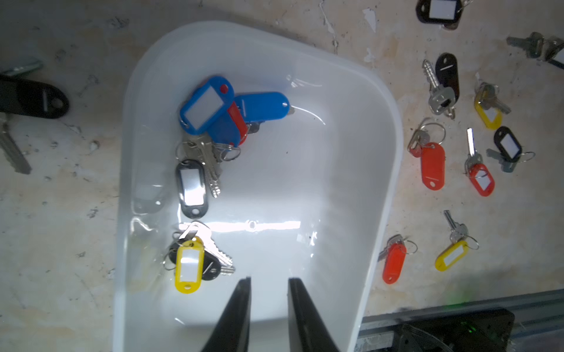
For the spot at pixel 471,196 and the spot at pixel 299,217, whose distance to the camera is larger? Use a full sentence.
Answer: Between the spot at pixel 471,196 and the spot at pixel 299,217, the one lying at greater depth is the spot at pixel 471,196.
